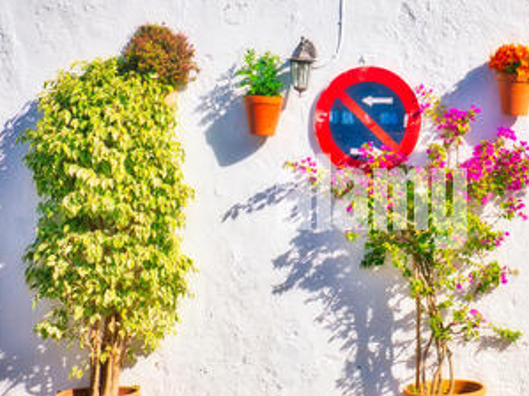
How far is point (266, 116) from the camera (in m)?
5.492
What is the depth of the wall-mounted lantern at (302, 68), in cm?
548.8
